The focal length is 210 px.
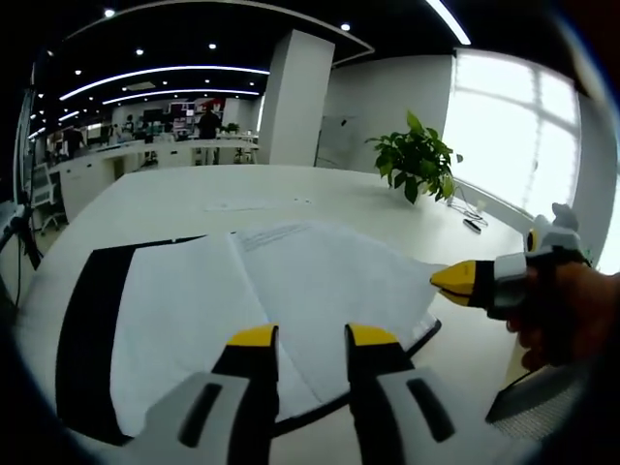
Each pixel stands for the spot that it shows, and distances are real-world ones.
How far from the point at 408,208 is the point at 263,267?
63.5 centimetres

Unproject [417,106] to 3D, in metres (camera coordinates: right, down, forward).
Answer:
(1.371, -1.654, 2.032)

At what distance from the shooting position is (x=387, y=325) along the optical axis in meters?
0.200

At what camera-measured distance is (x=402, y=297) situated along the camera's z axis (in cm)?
24.0

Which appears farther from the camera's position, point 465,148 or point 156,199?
point 465,148

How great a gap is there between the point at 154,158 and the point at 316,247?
220.72 inches

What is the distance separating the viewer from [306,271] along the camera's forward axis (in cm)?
27.4

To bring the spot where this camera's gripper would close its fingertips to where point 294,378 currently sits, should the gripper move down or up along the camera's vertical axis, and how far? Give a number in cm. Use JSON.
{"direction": "down", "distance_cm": 6.5}

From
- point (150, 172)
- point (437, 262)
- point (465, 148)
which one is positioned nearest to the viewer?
point (437, 262)

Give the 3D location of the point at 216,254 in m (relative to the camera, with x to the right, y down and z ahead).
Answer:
(-0.141, 0.032, 0.276)

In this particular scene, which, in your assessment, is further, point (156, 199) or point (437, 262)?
point (156, 199)

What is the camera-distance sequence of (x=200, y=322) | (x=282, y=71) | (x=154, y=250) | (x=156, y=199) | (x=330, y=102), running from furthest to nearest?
(x=330, y=102), (x=282, y=71), (x=156, y=199), (x=154, y=250), (x=200, y=322)

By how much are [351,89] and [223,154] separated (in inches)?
123.10

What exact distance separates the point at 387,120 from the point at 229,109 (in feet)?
17.363

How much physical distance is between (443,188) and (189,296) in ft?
2.955

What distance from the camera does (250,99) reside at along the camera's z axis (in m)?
5.448

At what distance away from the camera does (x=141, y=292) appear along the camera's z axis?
0.181 m

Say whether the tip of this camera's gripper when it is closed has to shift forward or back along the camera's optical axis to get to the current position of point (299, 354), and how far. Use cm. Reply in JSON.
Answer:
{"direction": "forward", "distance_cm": 4.7}

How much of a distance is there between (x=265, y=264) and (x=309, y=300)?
3.28 inches

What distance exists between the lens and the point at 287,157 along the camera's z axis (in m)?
2.733

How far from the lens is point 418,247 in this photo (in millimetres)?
425

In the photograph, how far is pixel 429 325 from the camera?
7.90 inches

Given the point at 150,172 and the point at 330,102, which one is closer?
the point at 150,172

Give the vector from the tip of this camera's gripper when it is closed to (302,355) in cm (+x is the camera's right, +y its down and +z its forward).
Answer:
(-1.2, 5.3, 4.6)

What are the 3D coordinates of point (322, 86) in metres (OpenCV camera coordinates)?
(0.142, -2.108, 2.401)

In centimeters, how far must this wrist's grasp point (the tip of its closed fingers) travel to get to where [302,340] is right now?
7.7

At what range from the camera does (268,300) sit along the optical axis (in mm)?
216
